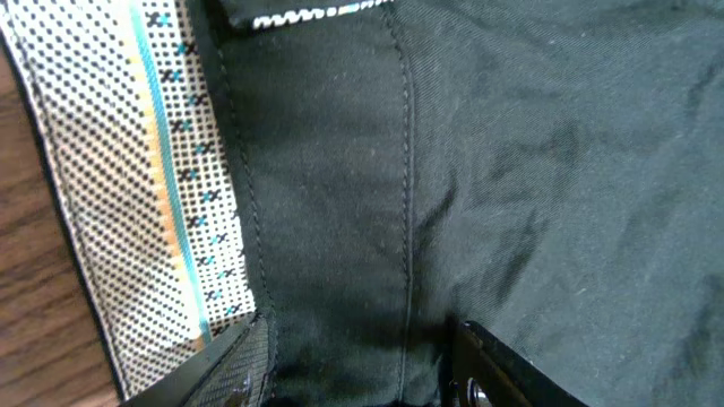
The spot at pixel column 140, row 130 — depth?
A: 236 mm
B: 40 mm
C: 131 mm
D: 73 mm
D: 73 mm
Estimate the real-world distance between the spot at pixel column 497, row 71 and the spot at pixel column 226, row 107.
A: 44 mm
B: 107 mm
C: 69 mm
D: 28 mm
C: 69 mm
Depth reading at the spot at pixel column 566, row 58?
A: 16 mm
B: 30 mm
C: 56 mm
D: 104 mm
D: 104 mm
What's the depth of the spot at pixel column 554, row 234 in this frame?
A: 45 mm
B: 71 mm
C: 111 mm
C: 111 mm
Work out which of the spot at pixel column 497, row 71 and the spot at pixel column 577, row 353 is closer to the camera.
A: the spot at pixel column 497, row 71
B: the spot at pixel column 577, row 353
A: the spot at pixel column 497, row 71
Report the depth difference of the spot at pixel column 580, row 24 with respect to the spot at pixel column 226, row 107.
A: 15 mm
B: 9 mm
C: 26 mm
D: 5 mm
C: 26 mm
